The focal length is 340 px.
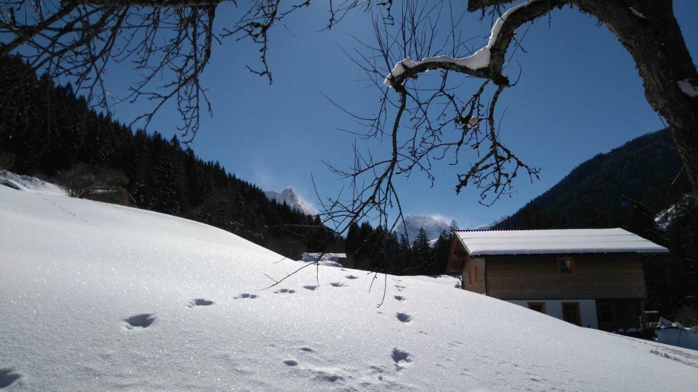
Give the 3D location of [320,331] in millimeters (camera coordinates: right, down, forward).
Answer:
(-291, 1374, 3461)

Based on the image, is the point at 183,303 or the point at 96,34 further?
the point at 183,303

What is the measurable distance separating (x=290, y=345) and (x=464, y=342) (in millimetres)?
2045

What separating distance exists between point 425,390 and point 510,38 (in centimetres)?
283

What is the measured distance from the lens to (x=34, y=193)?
11109 millimetres

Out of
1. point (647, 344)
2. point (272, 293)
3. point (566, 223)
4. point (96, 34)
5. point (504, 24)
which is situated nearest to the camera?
point (96, 34)

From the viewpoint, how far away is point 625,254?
54.0 ft

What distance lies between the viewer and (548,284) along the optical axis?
16562 millimetres

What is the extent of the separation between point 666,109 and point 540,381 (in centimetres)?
254

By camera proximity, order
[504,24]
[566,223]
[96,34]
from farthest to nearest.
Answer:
[566,223] → [504,24] → [96,34]

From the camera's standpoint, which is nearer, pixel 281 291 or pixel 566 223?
pixel 281 291

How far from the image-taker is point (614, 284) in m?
16.5

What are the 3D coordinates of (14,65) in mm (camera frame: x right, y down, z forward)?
(-2032, -796, 2072)

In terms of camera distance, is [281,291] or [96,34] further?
[281,291]

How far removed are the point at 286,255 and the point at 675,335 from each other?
23698mm

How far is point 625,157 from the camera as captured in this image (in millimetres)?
51625

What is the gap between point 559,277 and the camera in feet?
54.5

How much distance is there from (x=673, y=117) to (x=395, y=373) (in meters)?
2.66

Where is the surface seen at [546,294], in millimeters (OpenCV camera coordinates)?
(9522, 4767, 16453)

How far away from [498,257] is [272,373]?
16.3m

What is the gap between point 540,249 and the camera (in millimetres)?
16422

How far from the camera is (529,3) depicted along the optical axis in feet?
7.98

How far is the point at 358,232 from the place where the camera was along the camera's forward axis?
247 centimetres
